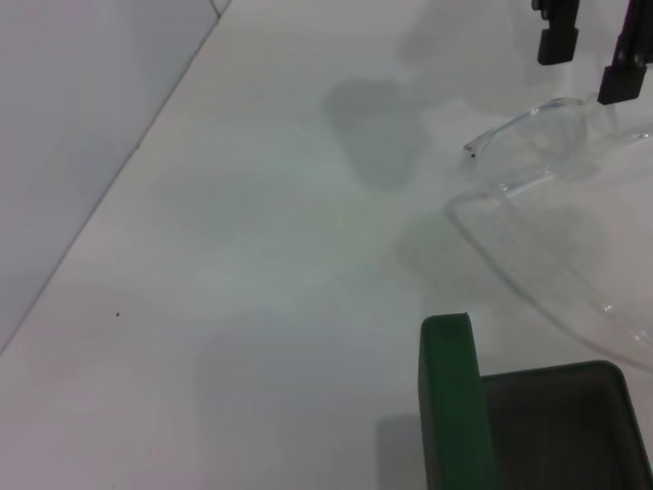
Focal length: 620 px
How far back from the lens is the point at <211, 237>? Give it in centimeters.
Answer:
41
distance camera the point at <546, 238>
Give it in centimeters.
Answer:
34
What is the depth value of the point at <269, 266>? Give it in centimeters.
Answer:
38
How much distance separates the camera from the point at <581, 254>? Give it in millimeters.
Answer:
325
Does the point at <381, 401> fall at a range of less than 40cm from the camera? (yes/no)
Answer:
Yes.
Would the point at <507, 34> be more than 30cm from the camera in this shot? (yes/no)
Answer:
Yes.
